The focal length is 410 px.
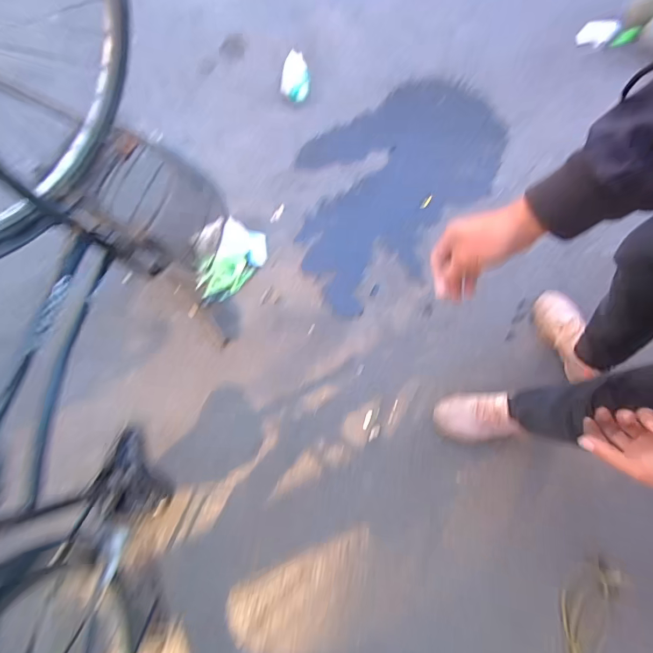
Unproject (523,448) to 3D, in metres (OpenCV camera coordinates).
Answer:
(0.518, 0.321, 1.069)

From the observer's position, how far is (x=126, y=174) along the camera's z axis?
2.648ft

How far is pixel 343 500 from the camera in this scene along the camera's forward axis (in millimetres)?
1048

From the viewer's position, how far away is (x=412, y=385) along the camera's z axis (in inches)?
44.88

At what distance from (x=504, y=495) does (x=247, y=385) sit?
2.427 ft

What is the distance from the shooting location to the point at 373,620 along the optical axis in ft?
3.300

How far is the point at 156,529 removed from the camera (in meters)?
0.976

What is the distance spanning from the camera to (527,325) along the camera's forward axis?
116.8 cm

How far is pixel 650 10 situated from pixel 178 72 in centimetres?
159.0

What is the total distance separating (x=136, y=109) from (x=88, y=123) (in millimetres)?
683

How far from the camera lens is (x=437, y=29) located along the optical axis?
1.668 m

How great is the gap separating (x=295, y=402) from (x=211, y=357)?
0.272 m

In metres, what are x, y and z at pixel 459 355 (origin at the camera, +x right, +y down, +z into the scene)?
(0.383, 0.084, 1.167)

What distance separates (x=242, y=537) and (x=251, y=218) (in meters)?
0.888

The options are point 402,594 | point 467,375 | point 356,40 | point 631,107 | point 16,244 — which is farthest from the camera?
point 356,40

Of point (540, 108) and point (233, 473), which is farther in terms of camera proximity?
point (540, 108)

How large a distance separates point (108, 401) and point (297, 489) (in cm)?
57.2

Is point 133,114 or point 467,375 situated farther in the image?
point 133,114

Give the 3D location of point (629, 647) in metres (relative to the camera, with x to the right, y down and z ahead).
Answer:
(0.746, 0.791, 0.998)

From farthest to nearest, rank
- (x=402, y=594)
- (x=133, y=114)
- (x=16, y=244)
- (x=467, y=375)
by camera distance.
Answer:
(x=133, y=114)
(x=467, y=375)
(x=402, y=594)
(x=16, y=244)

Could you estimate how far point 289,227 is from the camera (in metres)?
1.239

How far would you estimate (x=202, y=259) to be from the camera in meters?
1.158

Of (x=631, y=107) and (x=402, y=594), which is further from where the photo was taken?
(x=402, y=594)
